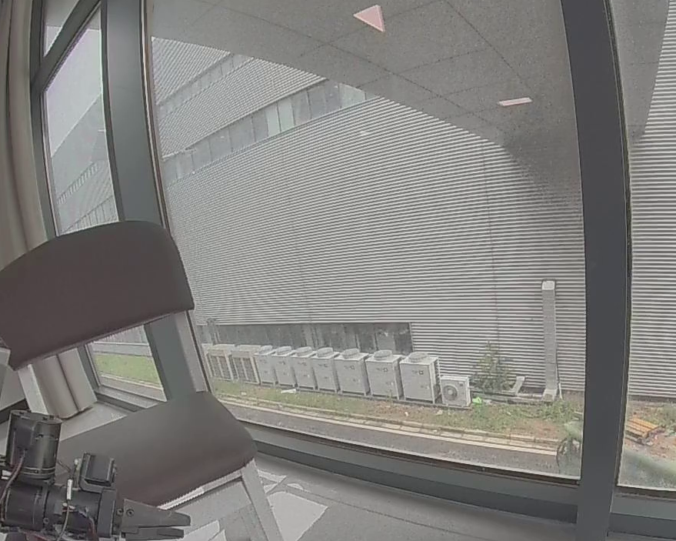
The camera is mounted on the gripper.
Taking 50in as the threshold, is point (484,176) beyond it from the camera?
No.
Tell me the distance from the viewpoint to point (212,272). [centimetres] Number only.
137.8
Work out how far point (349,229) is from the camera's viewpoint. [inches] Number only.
38.4
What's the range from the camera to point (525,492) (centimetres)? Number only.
71.0
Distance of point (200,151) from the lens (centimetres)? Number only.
131.1
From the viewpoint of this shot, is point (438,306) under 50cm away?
No.
